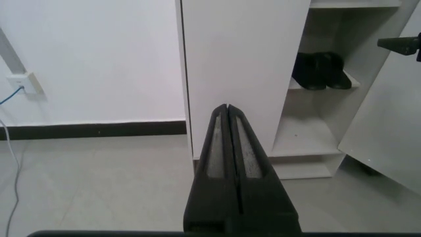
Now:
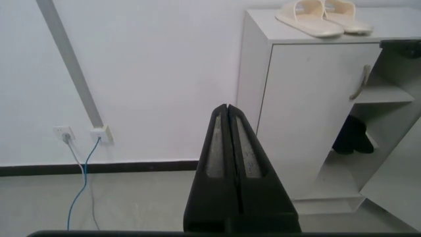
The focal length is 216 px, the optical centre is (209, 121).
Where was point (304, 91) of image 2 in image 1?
out of view
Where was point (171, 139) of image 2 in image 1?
[113, 93]
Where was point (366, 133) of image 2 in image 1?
[344, 70]
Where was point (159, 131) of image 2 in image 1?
[96, 80]
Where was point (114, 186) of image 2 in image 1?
[49, 152]
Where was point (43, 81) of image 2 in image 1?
out of view
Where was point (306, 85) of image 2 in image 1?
out of view
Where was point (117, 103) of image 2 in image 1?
[36, 39]
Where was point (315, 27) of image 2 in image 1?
out of view
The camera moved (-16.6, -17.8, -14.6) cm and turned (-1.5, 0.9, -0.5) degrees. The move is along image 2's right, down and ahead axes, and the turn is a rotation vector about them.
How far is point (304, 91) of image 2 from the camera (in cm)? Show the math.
In image 1: out of view, so can't triangulate
Estimated depth ≈ 43.0 cm
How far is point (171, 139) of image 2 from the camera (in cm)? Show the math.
In image 1: (113, 93)
Lens distortion: small
Without the rotation = (113, 93) rotated by (1.5, -0.9, 0.5) degrees = (109, 86)
Shift in x = 109 - 171 = -62 px
Pixels from centre = 109 - 209 = -100 px
Depth = (focal length * move right - pixels from centre * move ahead) / shift = (216 * (-16.6) - (-100) * (-14.6)) / (-62) = (-3585.6 - 1460) / (-62) = -5045.6 / (-62) = 81.4 cm
